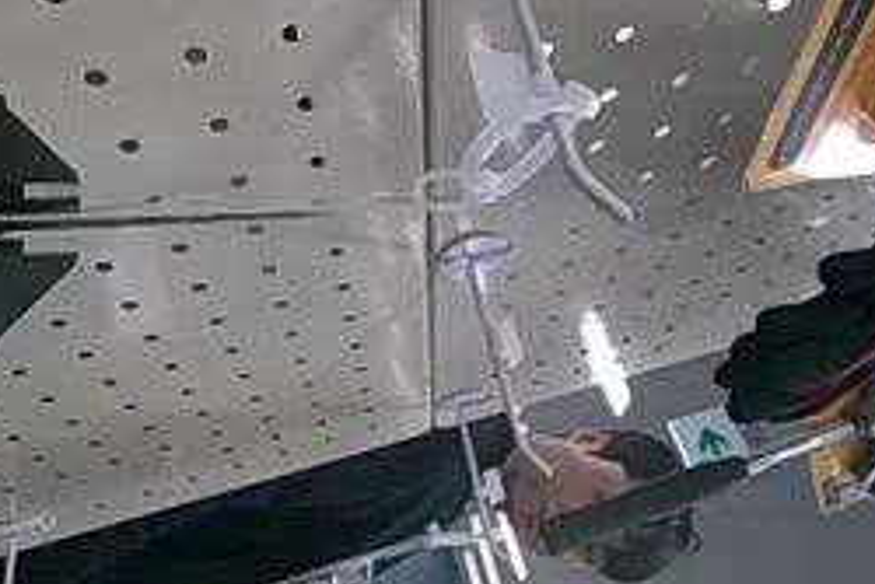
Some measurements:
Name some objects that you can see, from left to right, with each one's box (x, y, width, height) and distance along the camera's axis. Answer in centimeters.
1. white metal hook: [438, 231, 115, 245], 34.3 cm
2. black handled metal tool: [539, 423, 322, 133], 46.6 cm

